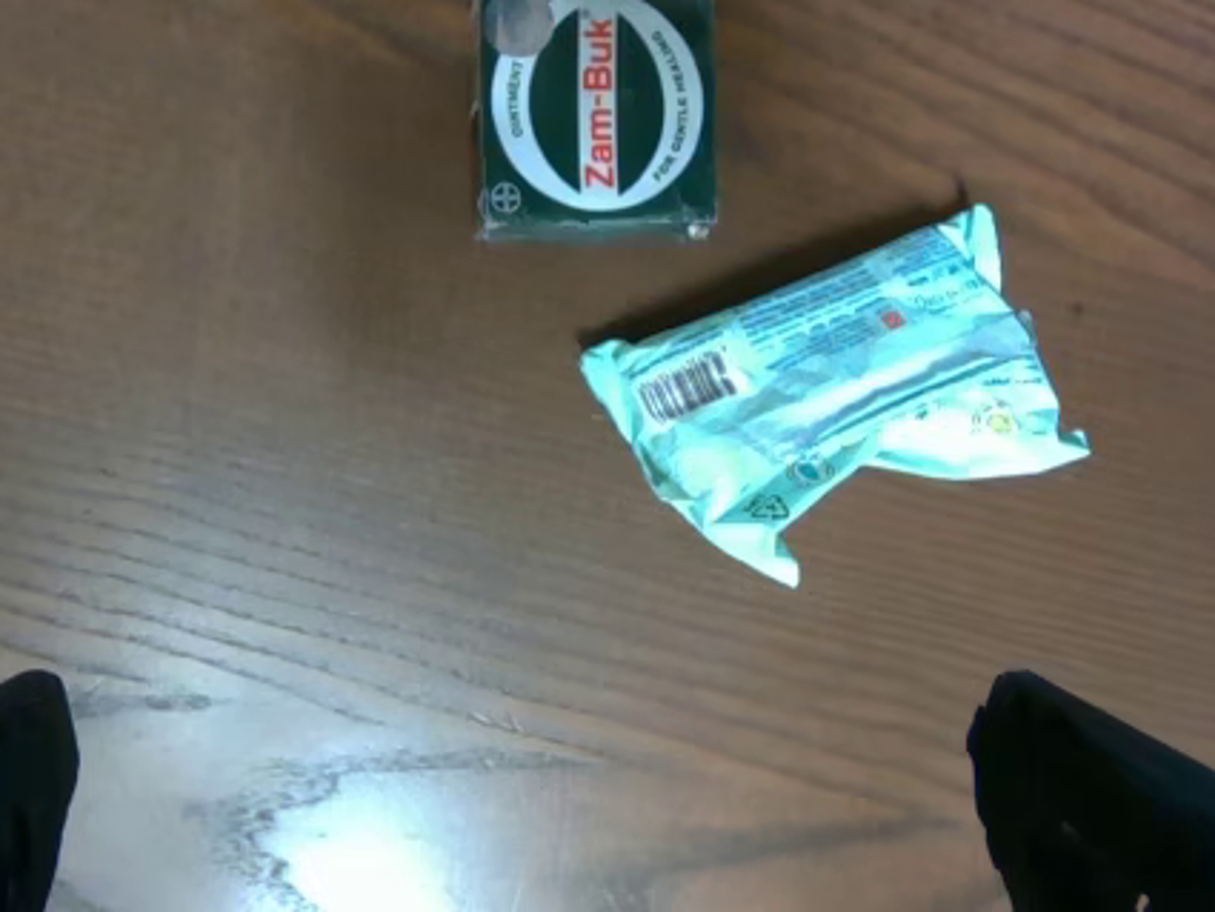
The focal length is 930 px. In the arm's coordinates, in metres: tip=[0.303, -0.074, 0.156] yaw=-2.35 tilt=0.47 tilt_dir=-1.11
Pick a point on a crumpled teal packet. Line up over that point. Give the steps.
Crumpled teal packet: at (830, 395)
Where the gripper would land: (418, 514)
Gap right in the picture ≈ 0.103 m
Gap up in the picture ≈ 0.033 m
Picture right, in the arm's axes = (cos(yaw), sin(yaw)) = (cos(-2.35), sin(-2.35)) = (-0.703, -0.711)
Picture up, in the arm's axes = (-sin(yaw), cos(yaw)) = (0.711, -0.703)
Move = gap right × picture right + gap up × picture up = 0.103 × (-0.703, -0.711) + 0.033 × (0.711, -0.703) = (-0.049, -0.096) m
New position = tip + move = (0.303, -0.074) + (-0.049, -0.096) = (0.254, -0.170) m
Distance to move = √((-0.049)² + (-0.096)²) = 0.108 m
Lined up to begin with (within 0.02 m)? 0.108 ≥ 0.02, so no
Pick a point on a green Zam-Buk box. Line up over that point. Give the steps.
Green Zam-Buk box: at (593, 115)
Where the gripper would land: (418, 514)
Gap right in the picture ≈ 0.042 m
Gap up in the picture ≈ 0.105 m
Picture right, in the arm's axes = (cos(yaw), sin(yaw)) = (cos(-2.35), sin(-2.35)) = (-0.703, -0.711)
Picture up, in the arm's axes = (-sin(yaw), cos(yaw)) = (0.711, -0.703)
Move = gap right × picture right + gap up × picture up = 0.042 × (-0.703, -0.711) + 0.105 × (0.711, -0.703) = (0.045, -0.104) m
New position = tip + move = (0.303, -0.074) + (0.045, -0.104) = (0.348, -0.178) m
Distance to move = √(0.045² + (-0.104)²) = 0.113 m
Lined up to begin with (within 0.02 m)? 0.113 ≥ 0.02, so no
